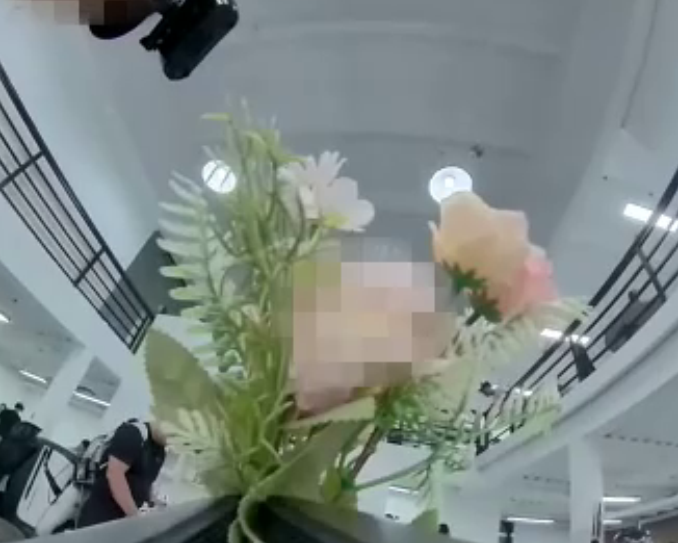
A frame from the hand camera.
Which is at less depth: the point at (109, 98) or the point at (61, 379)?
Answer: point at (61, 379)
Could you work out the distance between the point at (61, 379) and the point at (315, 48)? Use m.
Answer: 5.35
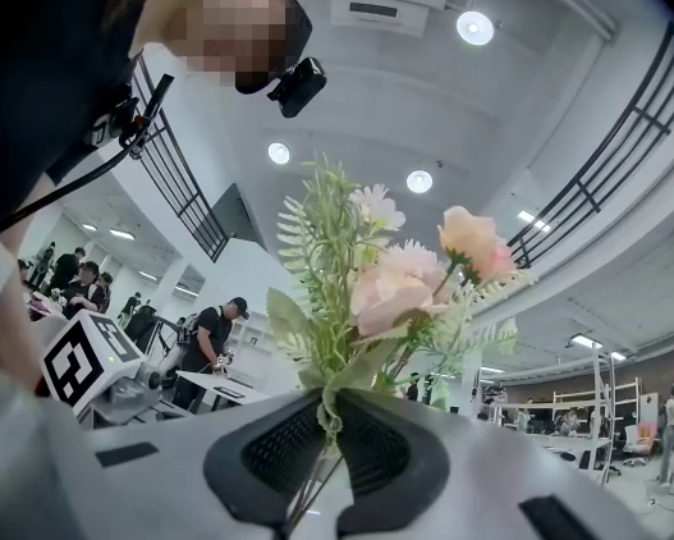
Which is at less depth: the point at (326, 128) or the point at (211, 397)?
Answer: point at (211, 397)
Could you work out the distance between the point at (443, 156) and the point at (189, 210)? Use m.
Answer: 5.67
